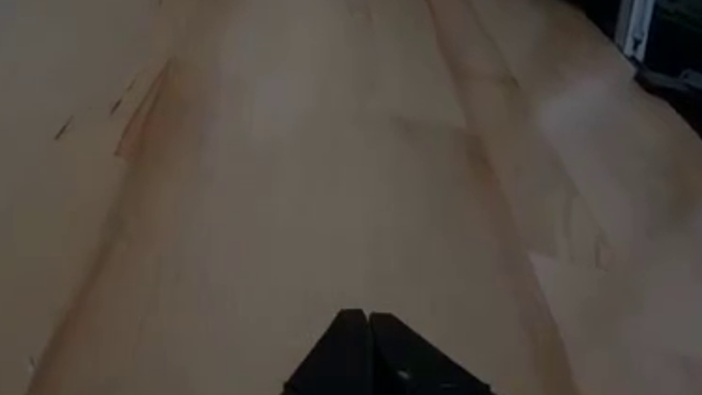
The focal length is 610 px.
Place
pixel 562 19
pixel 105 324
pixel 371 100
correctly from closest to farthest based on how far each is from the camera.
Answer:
1. pixel 105 324
2. pixel 371 100
3. pixel 562 19

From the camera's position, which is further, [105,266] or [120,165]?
[120,165]

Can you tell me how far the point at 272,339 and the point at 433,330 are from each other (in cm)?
4.9

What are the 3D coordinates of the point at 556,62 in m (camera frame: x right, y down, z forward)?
(0.140, -0.092, 0.429)

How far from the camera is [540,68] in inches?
15.82

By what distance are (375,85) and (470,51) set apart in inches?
4.58

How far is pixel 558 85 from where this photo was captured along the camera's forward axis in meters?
0.392

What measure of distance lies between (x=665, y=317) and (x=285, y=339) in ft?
0.493

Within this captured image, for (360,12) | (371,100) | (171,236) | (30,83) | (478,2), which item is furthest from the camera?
(478,2)

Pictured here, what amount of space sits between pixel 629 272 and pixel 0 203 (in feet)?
0.710

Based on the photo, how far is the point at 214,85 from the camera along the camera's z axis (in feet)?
0.750

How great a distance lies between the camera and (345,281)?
17.1cm

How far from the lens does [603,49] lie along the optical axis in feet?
1.684

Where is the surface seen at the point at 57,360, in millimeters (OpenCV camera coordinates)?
(-60, 33, 119)

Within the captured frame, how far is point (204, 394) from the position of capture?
12.5 cm

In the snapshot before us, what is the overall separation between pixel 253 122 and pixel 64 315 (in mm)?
109

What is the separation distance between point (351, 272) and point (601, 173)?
0.183 m

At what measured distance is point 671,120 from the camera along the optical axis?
425 millimetres

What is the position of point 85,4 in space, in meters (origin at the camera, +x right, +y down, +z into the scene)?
(-0.106, -0.076, 0.240)

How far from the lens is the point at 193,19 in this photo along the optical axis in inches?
10.52

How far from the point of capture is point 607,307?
0.696 ft

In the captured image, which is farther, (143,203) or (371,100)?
(371,100)

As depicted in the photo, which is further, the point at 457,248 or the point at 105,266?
the point at 457,248
